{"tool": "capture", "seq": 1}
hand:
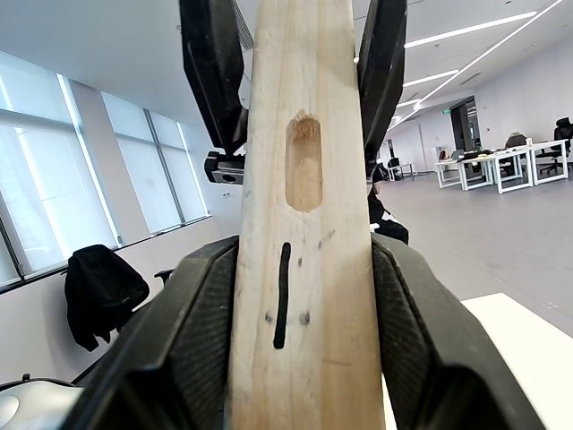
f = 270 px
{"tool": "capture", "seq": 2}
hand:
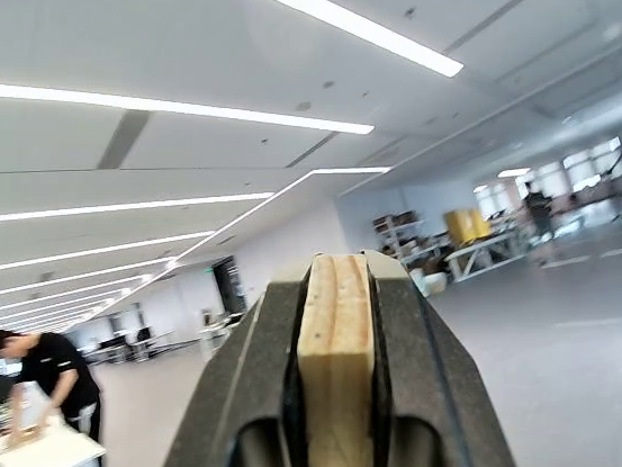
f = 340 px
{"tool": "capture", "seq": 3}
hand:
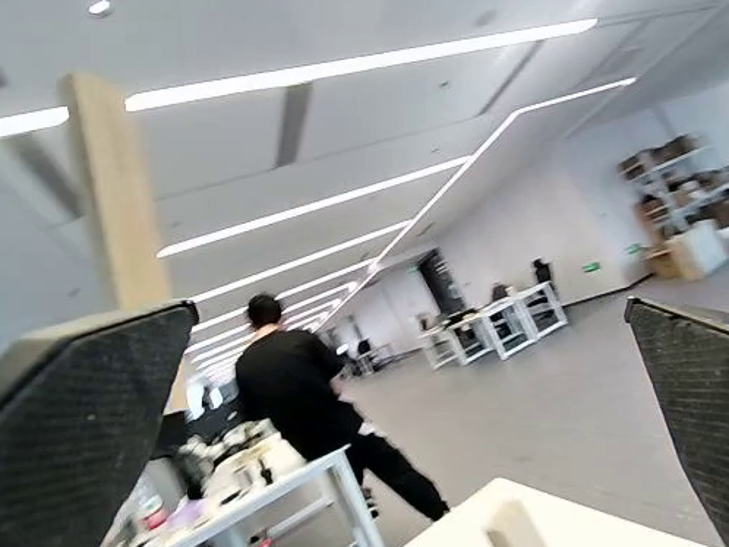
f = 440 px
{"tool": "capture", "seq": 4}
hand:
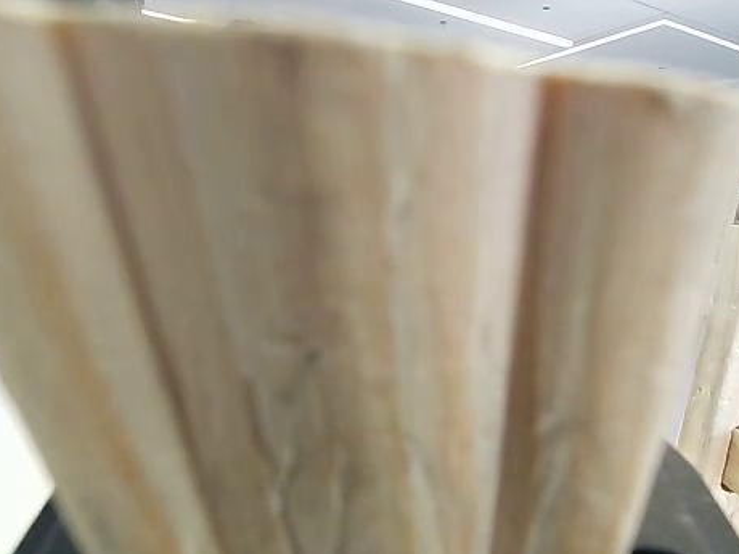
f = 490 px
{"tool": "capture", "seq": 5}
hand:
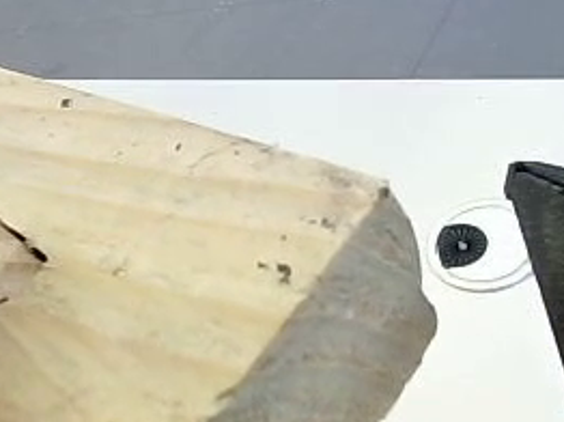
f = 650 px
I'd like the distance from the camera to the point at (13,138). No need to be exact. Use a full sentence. The distance from the camera to the point at (13,138) is 0.13 m.
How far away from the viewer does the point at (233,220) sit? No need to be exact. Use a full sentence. Judging by eye, the point at (233,220) is 0.09 m from the camera.
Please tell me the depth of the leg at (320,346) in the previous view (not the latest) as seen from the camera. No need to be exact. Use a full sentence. Relative to the camera, the leg at (320,346) in the previous view (not the latest) sits at a depth of 0.04 m.
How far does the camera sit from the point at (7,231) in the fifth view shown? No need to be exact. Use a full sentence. From where the picture was taken, the point at (7,231) in the fifth view shown is about 0.11 m away.
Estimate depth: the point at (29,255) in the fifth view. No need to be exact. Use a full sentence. The point at (29,255) in the fifth view is at a depth of 0.10 m.
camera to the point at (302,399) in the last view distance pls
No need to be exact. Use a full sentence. The point at (302,399) in the last view appears at a camera distance of 0.08 m.
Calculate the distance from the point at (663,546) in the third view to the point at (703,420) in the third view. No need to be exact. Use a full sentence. The real-world distance between the point at (663,546) in the third view and the point at (703,420) in the third view is approximately 0.59 m.
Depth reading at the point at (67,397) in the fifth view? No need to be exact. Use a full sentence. The range from the camera to the point at (67,397) in the fifth view is 0.08 m.
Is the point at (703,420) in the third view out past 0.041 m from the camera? yes
